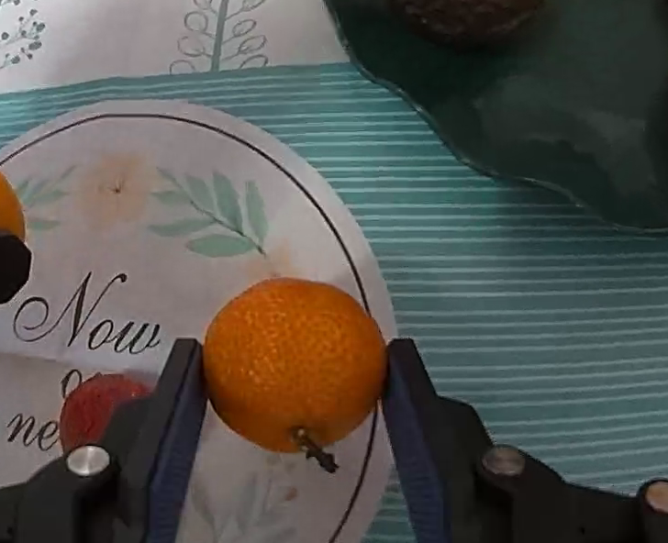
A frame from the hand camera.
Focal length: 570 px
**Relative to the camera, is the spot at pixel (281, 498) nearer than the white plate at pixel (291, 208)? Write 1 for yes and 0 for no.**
1

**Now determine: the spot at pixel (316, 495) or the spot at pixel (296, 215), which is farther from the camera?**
the spot at pixel (296, 215)

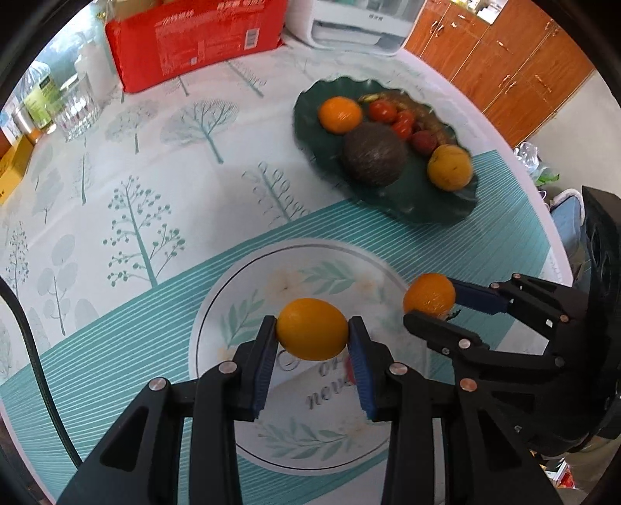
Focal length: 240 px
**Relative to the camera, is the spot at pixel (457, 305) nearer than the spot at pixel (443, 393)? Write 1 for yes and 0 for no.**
0

